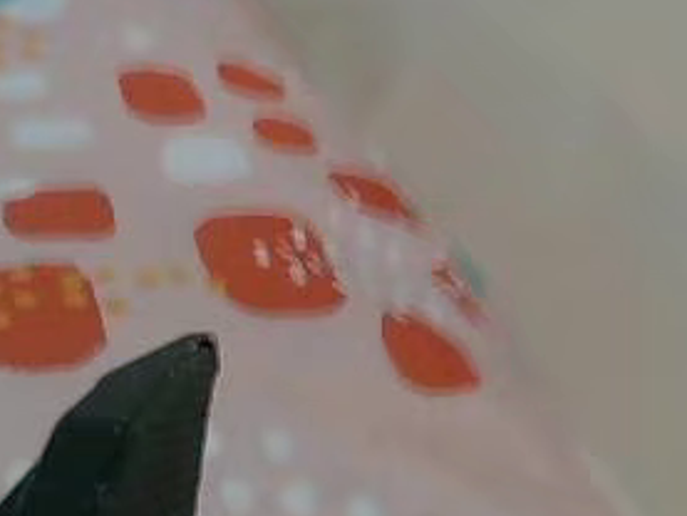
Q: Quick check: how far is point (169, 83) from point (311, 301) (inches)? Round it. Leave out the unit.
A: 4
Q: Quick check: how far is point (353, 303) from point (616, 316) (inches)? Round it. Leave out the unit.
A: 7
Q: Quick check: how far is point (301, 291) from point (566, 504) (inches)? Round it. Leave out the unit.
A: 3
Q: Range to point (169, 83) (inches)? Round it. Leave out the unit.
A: 12
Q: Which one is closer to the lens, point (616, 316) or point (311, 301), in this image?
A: point (311, 301)
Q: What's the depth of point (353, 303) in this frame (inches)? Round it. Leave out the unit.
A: 9
